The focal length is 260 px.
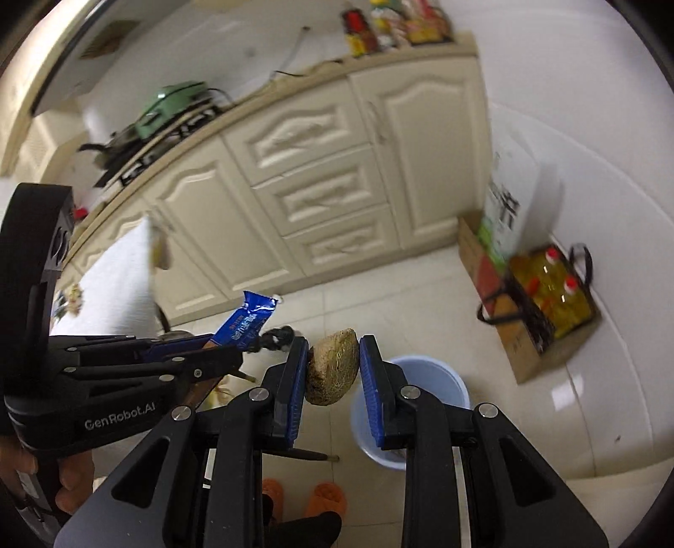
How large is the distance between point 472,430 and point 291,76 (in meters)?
1.280

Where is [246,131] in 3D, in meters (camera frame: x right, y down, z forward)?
(-0.245, -0.420, 0.638)

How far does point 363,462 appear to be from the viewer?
1.963ft

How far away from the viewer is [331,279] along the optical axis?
43.31 inches

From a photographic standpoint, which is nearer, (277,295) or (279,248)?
(279,248)

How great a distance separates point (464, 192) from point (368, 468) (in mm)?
950

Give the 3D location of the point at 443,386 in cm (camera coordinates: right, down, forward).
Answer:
(26.3, 25.6, 53.0)

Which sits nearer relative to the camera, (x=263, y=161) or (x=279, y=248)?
(x=263, y=161)

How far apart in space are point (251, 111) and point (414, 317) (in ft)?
2.766

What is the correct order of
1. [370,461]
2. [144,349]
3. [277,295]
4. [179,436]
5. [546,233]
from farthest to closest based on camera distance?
1. [277,295]
2. [370,461]
3. [546,233]
4. [144,349]
5. [179,436]

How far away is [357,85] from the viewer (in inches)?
22.07

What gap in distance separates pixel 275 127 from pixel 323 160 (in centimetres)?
17.6

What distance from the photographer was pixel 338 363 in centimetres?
10.7

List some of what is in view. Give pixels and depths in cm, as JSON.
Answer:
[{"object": "round tan biscuit", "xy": [333, 366], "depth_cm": 10.5}]

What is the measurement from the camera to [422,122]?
63.8 centimetres

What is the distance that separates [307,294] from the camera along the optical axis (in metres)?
1.117

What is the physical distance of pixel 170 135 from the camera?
2.482 ft

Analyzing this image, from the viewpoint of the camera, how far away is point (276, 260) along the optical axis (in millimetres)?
1002
